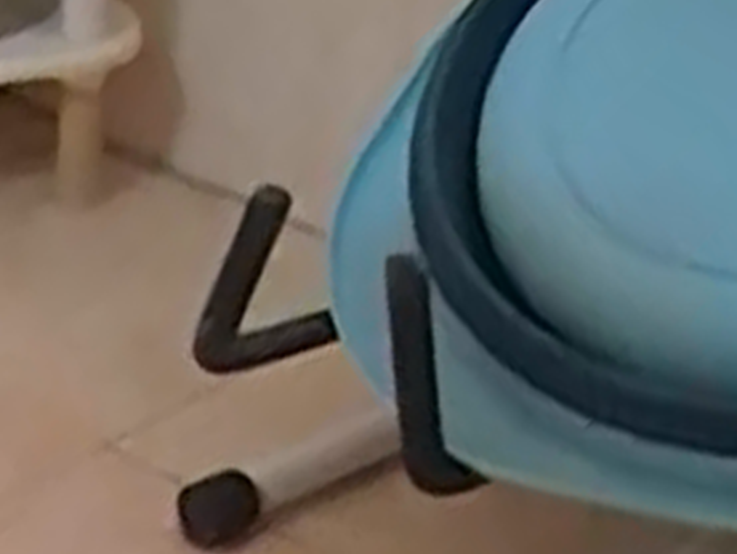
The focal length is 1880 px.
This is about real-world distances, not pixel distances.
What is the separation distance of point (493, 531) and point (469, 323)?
0.155m

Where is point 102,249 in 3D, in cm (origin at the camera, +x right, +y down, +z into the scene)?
(-16.4, -1.7, 119.3)

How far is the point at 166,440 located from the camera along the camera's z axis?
995 mm

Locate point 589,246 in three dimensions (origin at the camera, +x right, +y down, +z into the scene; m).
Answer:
(0.092, -0.013, 0.780)

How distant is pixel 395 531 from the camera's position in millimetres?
912

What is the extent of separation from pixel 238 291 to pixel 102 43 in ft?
1.446

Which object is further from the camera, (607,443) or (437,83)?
(437,83)

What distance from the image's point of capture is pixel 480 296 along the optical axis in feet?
2.498

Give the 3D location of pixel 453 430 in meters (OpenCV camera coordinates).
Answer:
(0.034, 0.062, 0.756)

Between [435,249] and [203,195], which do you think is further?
[203,195]

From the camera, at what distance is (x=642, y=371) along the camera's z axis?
73.6 centimetres

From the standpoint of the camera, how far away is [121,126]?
1.257 meters

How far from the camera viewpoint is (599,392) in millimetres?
735

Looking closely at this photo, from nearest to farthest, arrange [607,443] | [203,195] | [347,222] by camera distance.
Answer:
[607,443]
[347,222]
[203,195]

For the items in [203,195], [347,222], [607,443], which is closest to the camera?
[607,443]

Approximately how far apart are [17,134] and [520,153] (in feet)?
1.742

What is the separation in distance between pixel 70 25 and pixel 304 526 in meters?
0.408

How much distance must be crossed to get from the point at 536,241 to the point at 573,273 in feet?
0.079

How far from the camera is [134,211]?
1231 millimetres

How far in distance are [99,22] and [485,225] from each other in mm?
460

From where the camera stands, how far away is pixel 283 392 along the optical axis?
3.284 ft

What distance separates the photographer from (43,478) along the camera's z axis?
0.984 metres
